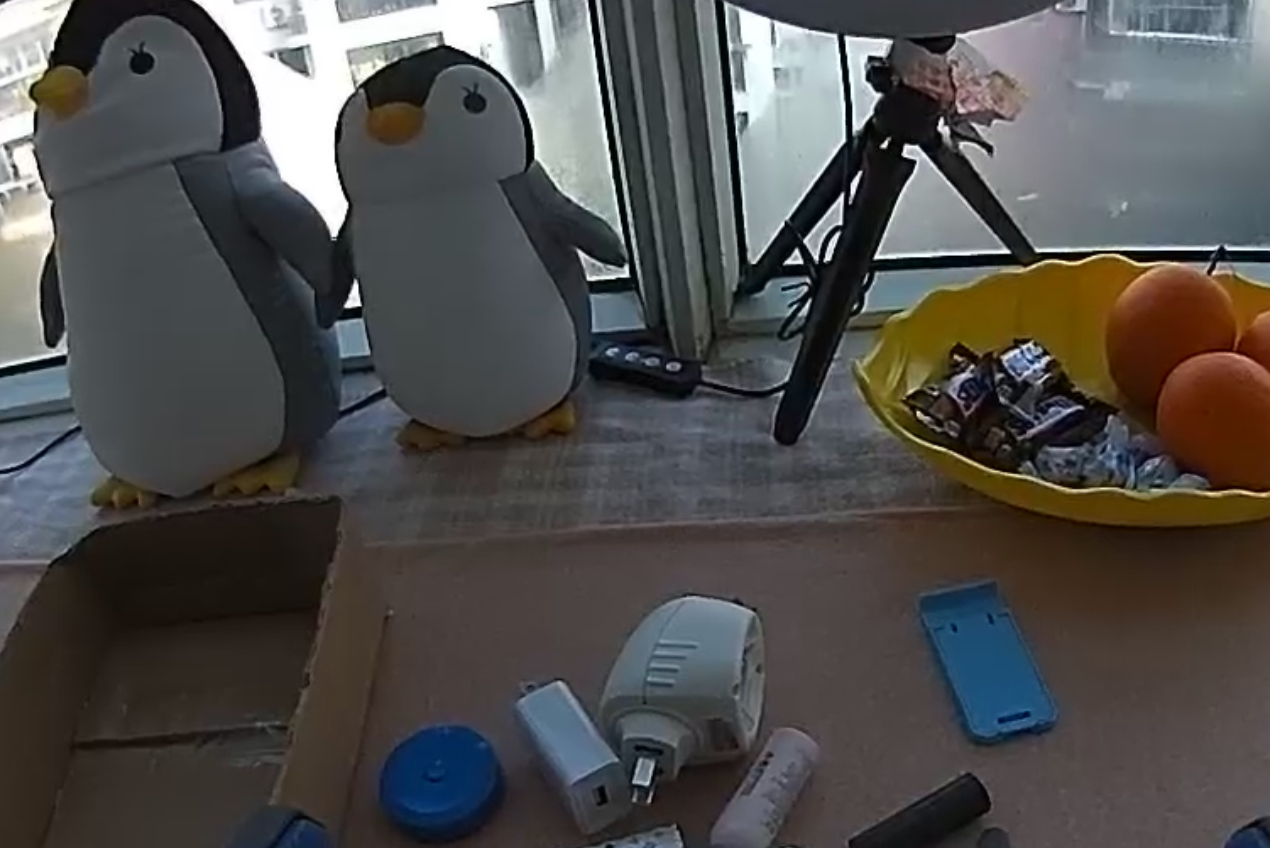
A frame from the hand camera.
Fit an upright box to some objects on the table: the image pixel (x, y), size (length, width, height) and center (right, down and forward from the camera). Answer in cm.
- white plug-in device: [687, 686], [7.2, 4.8, 5.3], [1.9, 10.5, 37.7] cm
- white plug-in device: [563, 740], [4.7, 2.3, 3.5], [-2.4, 12.6, 37.5] cm

